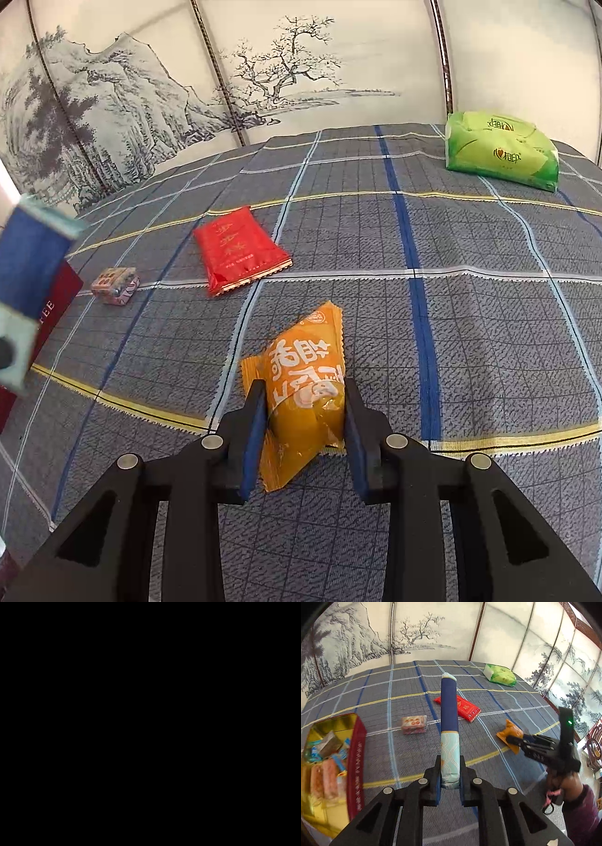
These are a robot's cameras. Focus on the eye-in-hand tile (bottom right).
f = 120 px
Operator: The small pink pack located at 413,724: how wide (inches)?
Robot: 1.4 in
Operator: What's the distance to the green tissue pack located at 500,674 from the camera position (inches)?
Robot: 15.9 in
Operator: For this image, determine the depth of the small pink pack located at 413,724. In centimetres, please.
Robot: 20.7 cm
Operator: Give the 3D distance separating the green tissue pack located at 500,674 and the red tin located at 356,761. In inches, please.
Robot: 20.6 in
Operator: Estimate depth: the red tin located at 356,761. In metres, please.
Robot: 0.138 m
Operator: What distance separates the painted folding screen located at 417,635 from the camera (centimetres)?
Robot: 45.2 cm
